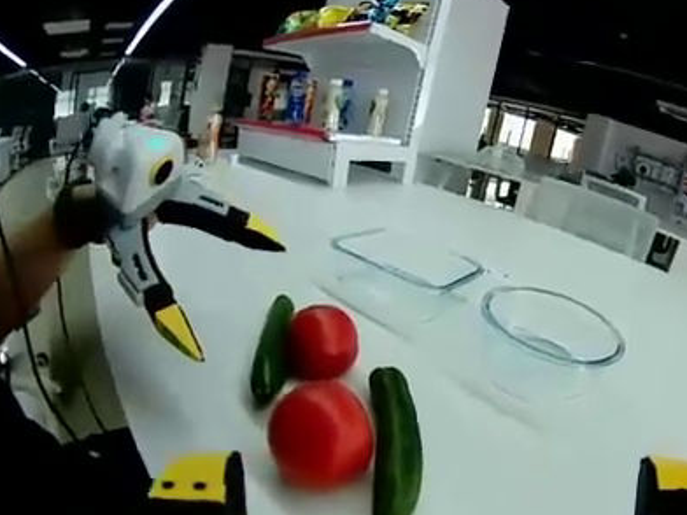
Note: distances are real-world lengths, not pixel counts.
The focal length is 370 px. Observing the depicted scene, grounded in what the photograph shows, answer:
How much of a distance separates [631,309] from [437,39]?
1159 mm

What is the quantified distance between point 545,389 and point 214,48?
26.077 ft

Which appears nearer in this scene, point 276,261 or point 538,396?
point 538,396

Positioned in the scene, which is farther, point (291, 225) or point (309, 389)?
point (291, 225)

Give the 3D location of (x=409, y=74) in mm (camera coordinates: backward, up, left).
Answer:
(-1243, 685, -208)

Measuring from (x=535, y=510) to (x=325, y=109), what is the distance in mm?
1202

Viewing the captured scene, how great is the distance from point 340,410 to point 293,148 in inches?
46.32

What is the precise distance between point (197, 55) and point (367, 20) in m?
6.774

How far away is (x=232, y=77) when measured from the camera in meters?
6.607

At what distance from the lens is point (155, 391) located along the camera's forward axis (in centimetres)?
30.0

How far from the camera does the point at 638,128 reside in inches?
194.53

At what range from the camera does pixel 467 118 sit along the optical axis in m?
3.251

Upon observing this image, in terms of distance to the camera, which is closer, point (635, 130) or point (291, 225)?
point (291, 225)

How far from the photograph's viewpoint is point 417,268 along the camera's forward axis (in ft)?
1.700

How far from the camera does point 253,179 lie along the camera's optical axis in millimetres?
1196

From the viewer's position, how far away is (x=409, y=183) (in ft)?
4.563

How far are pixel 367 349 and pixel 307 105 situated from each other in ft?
3.761

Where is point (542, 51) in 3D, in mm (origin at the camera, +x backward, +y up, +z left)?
(-4193, 3098, -2647)

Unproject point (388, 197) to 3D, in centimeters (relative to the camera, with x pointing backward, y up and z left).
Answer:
(-111.9, 18.6, -13.3)

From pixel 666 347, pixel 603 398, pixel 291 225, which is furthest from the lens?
pixel 291 225

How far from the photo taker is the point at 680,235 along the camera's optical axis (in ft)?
5.345

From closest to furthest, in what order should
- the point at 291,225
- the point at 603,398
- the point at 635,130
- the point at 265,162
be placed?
1. the point at 603,398
2. the point at 291,225
3. the point at 265,162
4. the point at 635,130

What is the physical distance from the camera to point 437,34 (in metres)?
1.177
